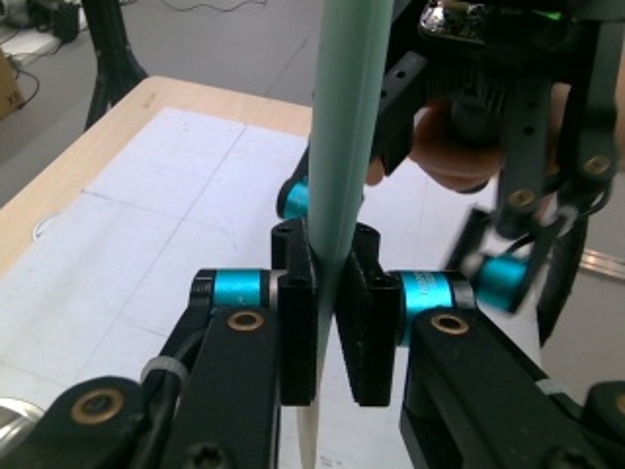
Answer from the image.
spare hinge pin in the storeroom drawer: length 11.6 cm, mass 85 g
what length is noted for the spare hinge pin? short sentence The spare hinge pin is 11.6 cm long.
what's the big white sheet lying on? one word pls Table
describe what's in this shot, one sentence A black robot gripper with teal cylindrical parts has a smooth pale green object between its jaws, with a similar gripper and part of a hand behind it, over a white-covered work surface.
Does the point at (x=344, y=147) sit beyond the 10 cm mark from the camera? No.
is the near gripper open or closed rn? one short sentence It's closed on the pale green object.
